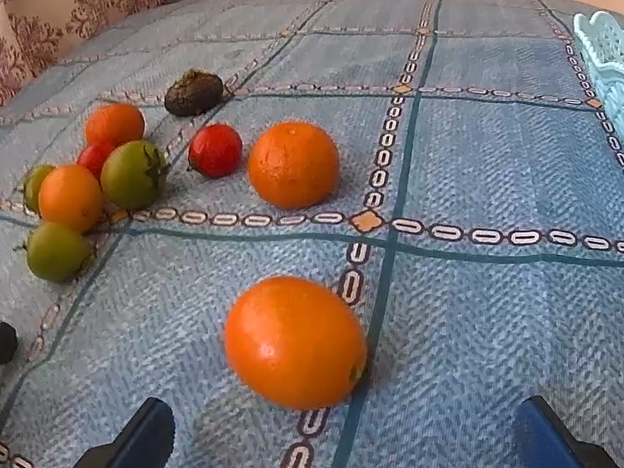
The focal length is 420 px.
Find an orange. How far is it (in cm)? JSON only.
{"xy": [294, 343], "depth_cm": 10.6}
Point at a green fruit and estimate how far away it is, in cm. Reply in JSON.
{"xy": [135, 171], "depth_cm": 17.5}
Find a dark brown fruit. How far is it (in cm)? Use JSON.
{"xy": [199, 91], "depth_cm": 24.2}
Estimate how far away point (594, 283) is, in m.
0.13
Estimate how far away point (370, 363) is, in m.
0.13
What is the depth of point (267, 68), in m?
0.29
